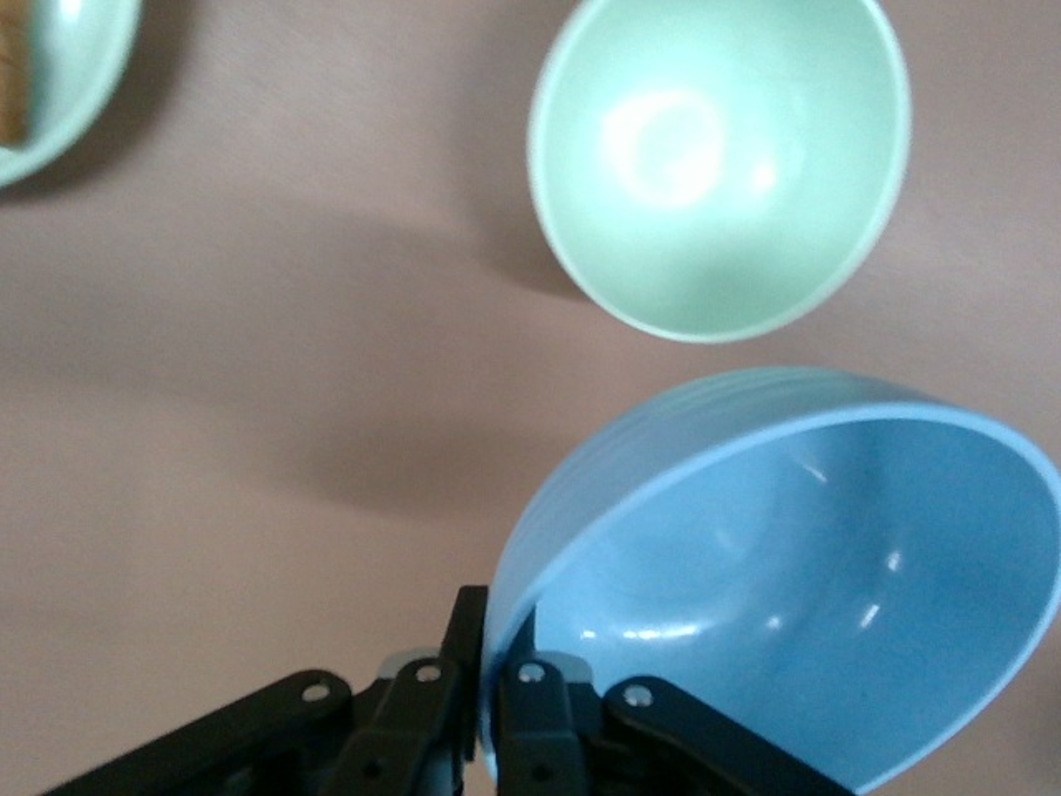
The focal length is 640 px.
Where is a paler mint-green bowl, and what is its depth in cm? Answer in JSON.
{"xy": [721, 166], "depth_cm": 27.0}
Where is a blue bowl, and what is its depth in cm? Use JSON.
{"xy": [796, 582], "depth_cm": 19.4}
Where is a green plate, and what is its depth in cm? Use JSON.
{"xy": [67, 82], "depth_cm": 23.9}
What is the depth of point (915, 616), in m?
0.18
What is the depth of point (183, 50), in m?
0.25
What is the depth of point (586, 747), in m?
0.11
